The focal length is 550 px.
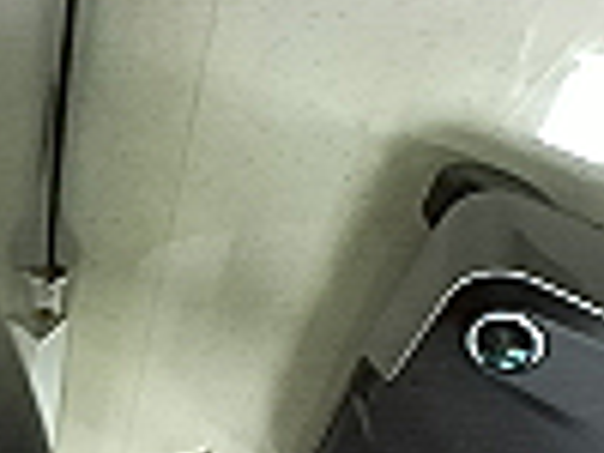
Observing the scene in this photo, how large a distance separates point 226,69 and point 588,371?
1.748ft

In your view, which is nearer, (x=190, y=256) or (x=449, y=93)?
(x=449, y=93)

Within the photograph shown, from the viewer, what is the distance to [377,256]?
29.18 inches

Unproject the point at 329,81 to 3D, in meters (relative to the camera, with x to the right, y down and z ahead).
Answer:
(0.033, -0.180, 0.673)

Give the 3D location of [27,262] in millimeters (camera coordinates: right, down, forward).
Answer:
(-421, 55, 831)

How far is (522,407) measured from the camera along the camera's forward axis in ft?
1.44

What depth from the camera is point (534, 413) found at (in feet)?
1.43

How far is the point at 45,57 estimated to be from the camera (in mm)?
707

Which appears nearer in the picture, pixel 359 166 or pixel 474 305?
pixel 474 305

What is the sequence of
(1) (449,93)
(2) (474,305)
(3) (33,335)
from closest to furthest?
1. (2) (474,305)
2. (1) (449,93)
3. (3) (33,335)

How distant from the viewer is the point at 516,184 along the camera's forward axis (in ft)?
1.99

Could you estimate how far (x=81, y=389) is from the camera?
1.05 meters

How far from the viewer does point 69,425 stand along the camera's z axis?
1.11m

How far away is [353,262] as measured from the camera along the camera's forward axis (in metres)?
0.76

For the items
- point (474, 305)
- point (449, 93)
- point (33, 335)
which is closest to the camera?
point (474, 305)

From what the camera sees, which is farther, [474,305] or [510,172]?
[510,172]

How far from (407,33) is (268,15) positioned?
0.17 m

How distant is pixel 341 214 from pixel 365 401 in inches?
10.85

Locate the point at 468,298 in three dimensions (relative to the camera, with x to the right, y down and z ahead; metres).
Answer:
(0.126, 0.055, 0.419)

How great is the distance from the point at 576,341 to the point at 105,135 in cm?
66.8

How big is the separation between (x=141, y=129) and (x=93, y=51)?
0.12 meters

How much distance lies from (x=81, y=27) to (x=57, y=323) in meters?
0.44

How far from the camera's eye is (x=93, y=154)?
0.82 m
